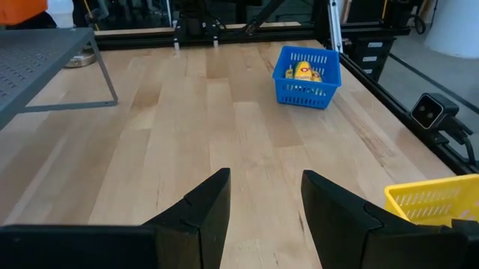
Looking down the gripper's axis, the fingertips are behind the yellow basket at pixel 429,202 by 119 mm.
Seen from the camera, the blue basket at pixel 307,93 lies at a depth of 413 mm.
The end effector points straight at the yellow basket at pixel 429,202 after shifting 189 mm to the right and 97 mm down.
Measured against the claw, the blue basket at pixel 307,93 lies right.
